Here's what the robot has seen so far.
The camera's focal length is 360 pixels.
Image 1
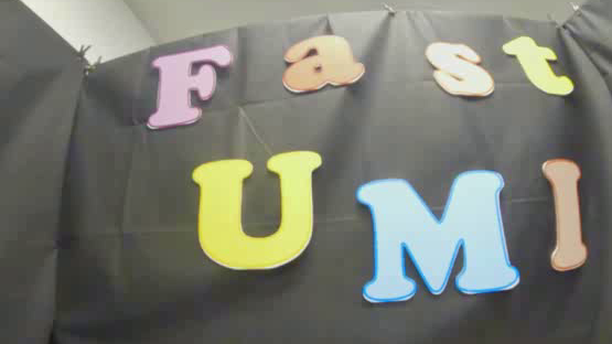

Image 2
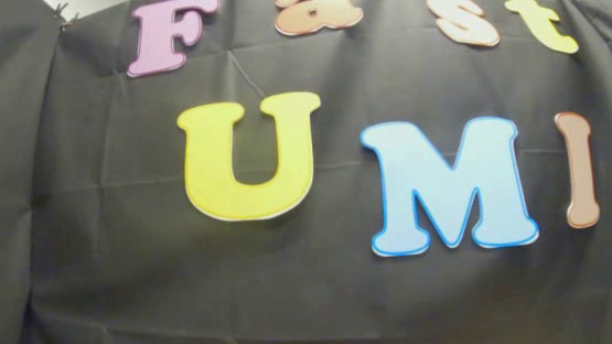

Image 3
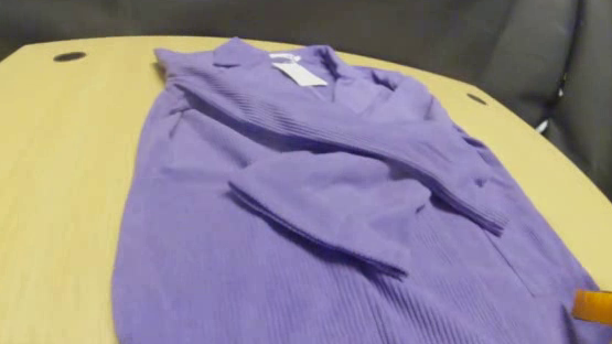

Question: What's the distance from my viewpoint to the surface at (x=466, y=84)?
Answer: 95.4 centimeters

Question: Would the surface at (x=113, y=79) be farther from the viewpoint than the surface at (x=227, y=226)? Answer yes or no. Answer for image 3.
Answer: yes

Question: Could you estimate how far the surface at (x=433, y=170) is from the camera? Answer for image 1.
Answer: 95.0 centimeters

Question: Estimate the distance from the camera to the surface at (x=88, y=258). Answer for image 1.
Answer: 90.8 centimeters

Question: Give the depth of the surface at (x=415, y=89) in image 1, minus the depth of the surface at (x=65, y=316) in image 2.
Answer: 41.5 centimeters

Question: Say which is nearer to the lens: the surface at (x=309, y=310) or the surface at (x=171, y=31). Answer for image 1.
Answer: the surface at (x=309, y=310)

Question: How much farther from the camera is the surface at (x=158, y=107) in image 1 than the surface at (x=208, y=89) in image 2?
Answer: 25.3 centimeters

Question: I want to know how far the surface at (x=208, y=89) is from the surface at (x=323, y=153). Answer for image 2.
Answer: 39.2 centimeters

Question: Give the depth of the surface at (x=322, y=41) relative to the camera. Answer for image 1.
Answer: 129.0 centimeters

